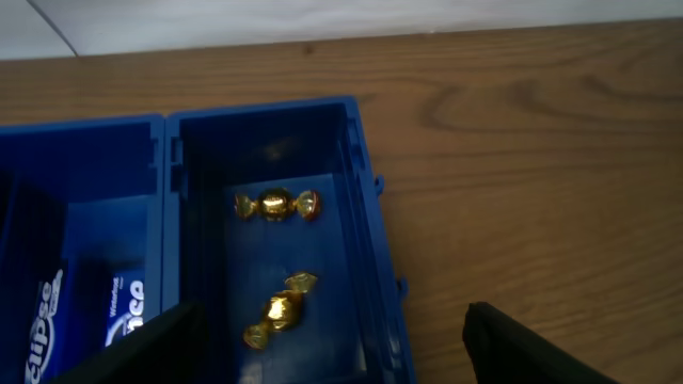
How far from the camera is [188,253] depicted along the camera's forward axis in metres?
0.159

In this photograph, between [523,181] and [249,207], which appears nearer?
[249,207]

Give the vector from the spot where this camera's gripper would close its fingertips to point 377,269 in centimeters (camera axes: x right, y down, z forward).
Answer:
(1.6, 0.2, 5.5)

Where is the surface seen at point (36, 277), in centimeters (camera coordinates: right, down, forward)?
(-17.2, 4.7, 19.8)

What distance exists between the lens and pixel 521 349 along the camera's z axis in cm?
7.2

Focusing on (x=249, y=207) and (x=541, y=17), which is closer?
(x=249, y=207)

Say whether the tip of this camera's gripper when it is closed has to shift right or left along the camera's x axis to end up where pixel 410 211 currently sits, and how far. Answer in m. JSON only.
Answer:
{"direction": "right", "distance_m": 0.052}

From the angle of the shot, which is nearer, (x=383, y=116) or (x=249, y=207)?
(x=249, y=207)

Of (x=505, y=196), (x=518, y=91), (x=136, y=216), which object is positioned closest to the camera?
(x=136, y=216)

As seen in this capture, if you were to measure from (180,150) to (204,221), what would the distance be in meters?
0.042

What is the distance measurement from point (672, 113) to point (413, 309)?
0.311 metres

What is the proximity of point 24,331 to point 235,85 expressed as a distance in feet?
0.685

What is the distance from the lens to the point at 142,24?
264 millimetres

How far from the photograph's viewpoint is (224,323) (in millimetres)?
206

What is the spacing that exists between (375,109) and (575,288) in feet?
0.655

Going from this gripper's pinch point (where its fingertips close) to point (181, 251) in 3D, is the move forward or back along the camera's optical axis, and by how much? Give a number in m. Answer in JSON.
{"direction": "forward", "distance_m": 0.053}

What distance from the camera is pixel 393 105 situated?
0.294 meters

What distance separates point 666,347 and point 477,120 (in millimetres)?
205

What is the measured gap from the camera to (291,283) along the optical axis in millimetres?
222

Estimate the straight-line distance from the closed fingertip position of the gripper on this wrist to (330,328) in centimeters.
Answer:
12.7

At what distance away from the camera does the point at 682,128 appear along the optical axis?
31.3cm

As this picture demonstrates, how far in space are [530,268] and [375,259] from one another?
153 mm

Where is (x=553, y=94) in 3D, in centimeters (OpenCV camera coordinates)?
(19.4, -9.2, 31.5)

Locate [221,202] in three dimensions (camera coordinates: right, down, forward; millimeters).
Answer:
(-79, 5, 234)

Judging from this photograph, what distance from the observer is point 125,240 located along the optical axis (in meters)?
0.225

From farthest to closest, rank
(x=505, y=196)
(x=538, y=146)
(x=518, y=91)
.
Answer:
(x=518, y=91) → (x=538, y=146) → (x=505, y=196)

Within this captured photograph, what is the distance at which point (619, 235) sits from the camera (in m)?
0.265
